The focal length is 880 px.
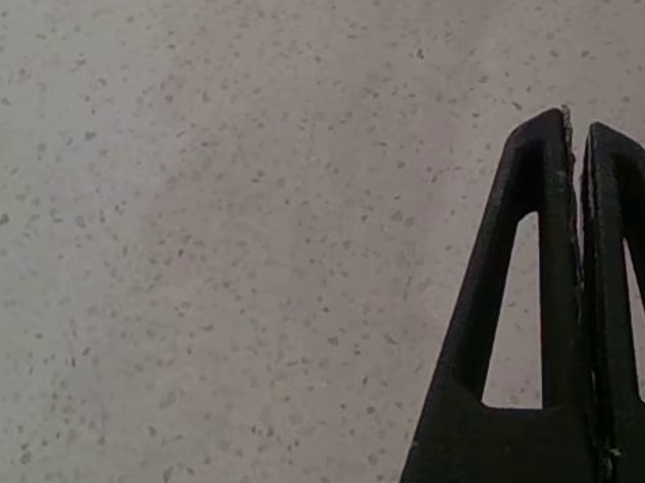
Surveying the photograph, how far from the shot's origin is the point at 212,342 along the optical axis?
1.084 ft

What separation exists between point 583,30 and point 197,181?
0.17 metres

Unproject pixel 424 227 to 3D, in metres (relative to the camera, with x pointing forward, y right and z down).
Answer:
(0.334, 0.040, -0.005)

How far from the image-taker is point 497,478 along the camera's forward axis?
0.256 ft

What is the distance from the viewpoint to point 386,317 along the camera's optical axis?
1.050 feet

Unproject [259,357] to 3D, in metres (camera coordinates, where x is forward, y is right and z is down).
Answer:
(0.324, -0.021, 0.041)

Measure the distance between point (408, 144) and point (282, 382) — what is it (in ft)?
0.35

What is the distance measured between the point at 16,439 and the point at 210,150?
4.98 inches

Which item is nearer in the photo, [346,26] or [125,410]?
[125,410]

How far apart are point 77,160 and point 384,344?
15.3cm

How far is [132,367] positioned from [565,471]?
270 millimetres

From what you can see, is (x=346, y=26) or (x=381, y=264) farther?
(x=346, y=26)

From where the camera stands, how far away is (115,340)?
338 mm

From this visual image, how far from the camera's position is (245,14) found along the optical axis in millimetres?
403

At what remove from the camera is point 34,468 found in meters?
0.32

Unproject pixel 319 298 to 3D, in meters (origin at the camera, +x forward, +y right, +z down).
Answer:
(0.329, 0.000, 0.020)

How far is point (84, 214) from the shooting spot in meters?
0.37

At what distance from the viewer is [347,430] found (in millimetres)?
305

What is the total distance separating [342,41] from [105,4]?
4.51 inches

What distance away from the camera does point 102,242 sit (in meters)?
0.36
